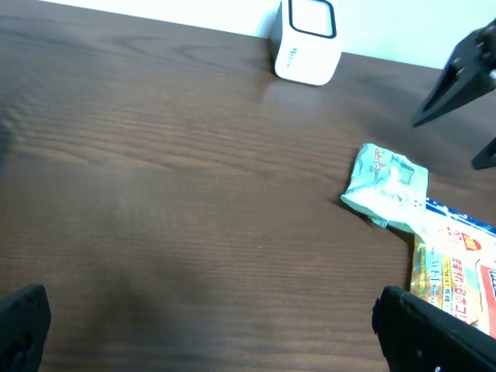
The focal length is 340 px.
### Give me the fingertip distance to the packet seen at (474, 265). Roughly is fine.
285 millimetres

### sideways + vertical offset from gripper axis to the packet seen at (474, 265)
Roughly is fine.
right by 220 millimetres, then down by 106 millimetres

